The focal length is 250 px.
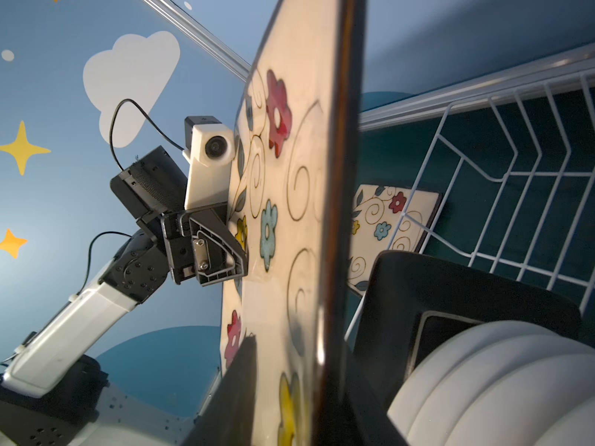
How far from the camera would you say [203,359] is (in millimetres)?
818

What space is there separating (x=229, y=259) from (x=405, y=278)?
142 millimetres

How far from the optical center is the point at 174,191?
26.8cm

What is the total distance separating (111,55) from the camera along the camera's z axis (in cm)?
57.1

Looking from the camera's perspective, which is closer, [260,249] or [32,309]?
[260,249]

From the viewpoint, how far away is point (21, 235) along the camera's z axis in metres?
0.562

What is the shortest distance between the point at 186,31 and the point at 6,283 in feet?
2.391

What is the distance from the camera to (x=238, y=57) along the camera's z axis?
2.203 feet

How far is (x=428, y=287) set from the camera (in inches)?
7.46

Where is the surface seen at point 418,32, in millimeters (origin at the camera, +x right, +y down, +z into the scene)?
(182, -269, 371)

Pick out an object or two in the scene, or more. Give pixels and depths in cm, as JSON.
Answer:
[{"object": "dark square plate", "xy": [469, 293], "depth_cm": 19.5}]

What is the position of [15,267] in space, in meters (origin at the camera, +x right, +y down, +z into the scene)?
(-0.673, 0.098, 0.567)

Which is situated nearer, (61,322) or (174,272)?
(174,272)

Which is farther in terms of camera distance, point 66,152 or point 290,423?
point 66,152

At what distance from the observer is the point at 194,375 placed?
2.669 ft

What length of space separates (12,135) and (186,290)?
21.15 inches

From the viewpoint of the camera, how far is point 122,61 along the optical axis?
1.914 feet

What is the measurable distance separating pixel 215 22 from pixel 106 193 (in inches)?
19.29
